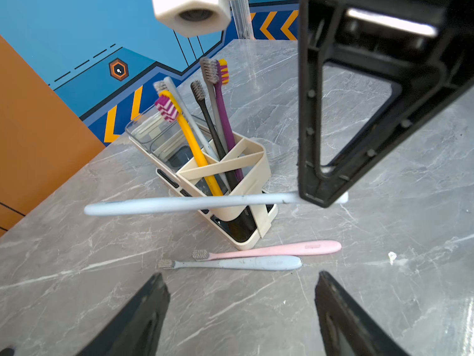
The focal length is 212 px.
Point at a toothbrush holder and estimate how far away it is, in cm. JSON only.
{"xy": [259, 171], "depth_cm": 21.5}
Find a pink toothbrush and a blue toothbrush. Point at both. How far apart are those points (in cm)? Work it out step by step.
Pink toothbrush: at (272, 250), depth ≈ 26.3 cm
Blue toothbrush: at (241, 263), depth ≈ 26.0 cm
Difference across the image ≈ 4.3 cm
Depth difference = 26.3 - 26.0 = 0.3 cm
Straight-line distance = √(difference across the image² + depth difference²) = √(4.3² + 0.3²) = 4.3 cm
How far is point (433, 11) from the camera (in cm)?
6.3
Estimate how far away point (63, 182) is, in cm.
48.0
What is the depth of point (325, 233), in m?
0.27
